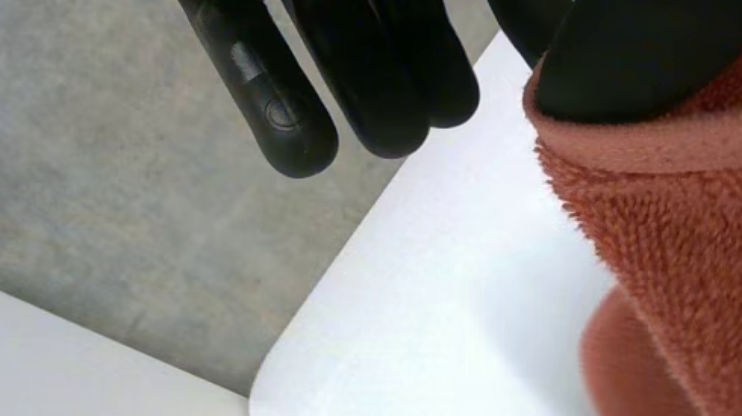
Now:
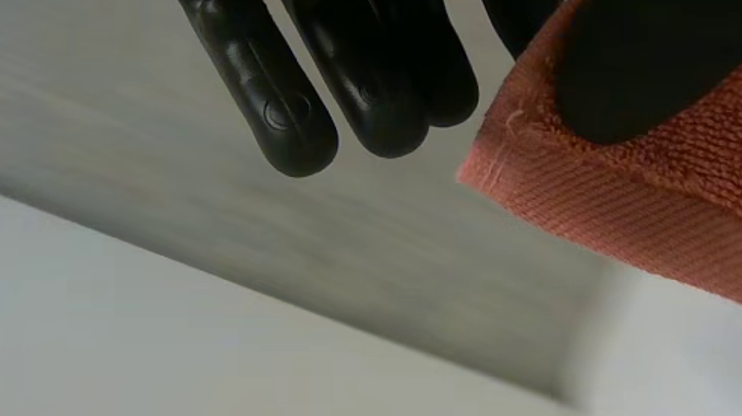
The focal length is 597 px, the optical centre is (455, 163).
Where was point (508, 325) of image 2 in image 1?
[191, 313]
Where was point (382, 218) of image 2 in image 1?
[71, 188]
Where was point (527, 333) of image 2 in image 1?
[211, 322]
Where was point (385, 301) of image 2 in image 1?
[59, 273]
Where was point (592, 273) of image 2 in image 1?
[285, 273]
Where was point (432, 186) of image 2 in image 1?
[134, 165]
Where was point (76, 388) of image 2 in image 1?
out of view
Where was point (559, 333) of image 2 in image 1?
[243, 325]
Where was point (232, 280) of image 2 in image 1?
out of view
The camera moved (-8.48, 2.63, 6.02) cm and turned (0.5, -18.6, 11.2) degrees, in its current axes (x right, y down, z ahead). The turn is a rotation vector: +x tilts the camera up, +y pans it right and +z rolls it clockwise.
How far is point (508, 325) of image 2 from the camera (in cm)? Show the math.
In image 1: (191, 313)
Lens distortion: small
Without the rotation = (191, 313) rotated by (-0.5, 18.6, -11.2) degrees = (430, 334)
Parallax in x = 430 - 508 = -78 px
Pixels from centre = 430 - 455 = -25 px
Depth = (focal length * move right - pixels from centre * move ahead) / parallax = (597 * (-8.48) - (-25) * 6.02) / (-78) = (-5062.56 - (-150.5)) / (-78) = -4912.06 / (-78) = 63.0 cm
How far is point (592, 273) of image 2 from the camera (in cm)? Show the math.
In image 1: (285, 273)
Lens distortion: small
Without the rotation = (285, 273) rotated by (-0.5, 18.6, -11.2) degrees = (506, 286)
Parallax in x = 506 - 592 = -86 px
Pixels from centre = 506 - 455 = 51 px
Depth = (focal length * move right - pixels from centre * move ahead) / parallax = (597 * (-8.48) - 51 * 6.02) / (-86) = (-5062.56 - 307.02) / (-86) = -5369.58 / (-86) = 62.4 cm
